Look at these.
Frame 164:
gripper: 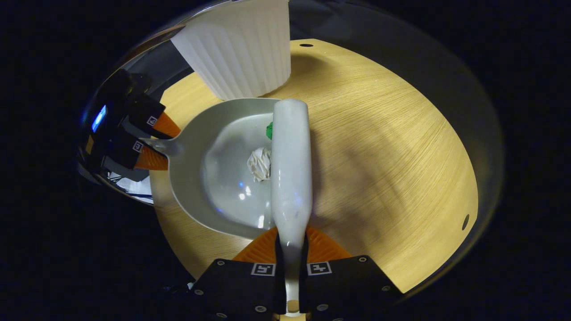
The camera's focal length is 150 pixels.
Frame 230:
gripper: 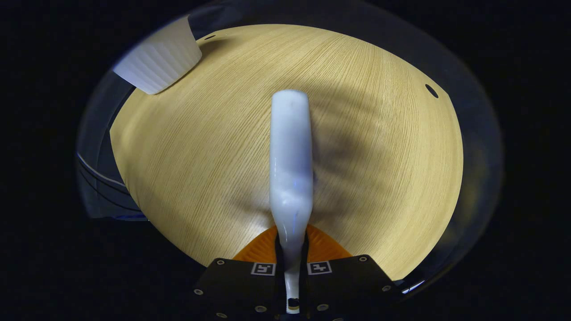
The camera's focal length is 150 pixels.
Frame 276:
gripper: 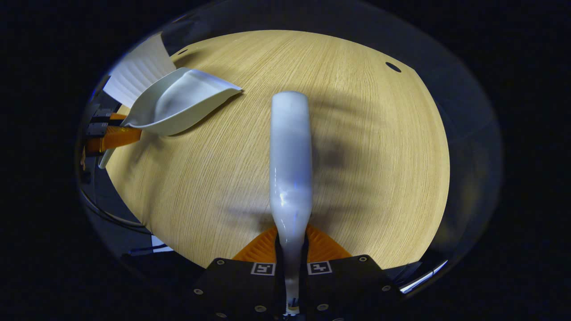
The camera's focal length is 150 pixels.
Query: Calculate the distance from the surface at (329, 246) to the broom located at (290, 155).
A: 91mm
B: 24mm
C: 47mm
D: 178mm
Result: A
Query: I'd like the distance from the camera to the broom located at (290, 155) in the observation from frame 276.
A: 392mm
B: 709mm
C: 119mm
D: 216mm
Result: C
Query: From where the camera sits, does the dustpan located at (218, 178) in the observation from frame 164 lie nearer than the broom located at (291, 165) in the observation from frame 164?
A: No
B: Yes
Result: A
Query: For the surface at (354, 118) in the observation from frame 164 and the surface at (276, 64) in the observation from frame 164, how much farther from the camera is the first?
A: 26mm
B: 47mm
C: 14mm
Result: B
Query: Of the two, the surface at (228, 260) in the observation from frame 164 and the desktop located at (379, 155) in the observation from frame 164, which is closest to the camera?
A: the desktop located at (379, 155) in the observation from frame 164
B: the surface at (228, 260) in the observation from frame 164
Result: B
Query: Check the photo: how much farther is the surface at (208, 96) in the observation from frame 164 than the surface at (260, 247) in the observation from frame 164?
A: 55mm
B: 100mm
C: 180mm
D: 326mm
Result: C
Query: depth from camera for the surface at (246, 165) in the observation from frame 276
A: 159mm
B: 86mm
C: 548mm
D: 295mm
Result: A
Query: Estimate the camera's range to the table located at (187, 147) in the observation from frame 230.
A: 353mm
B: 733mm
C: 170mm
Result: C
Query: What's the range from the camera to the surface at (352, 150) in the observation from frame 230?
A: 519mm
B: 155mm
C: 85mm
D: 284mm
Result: B
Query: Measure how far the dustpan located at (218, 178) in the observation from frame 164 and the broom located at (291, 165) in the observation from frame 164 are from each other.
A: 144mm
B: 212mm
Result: A
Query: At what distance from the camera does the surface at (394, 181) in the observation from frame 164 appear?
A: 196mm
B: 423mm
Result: A
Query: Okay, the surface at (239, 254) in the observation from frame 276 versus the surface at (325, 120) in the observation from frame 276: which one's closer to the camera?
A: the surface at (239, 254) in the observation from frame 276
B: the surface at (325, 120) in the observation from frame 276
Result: A
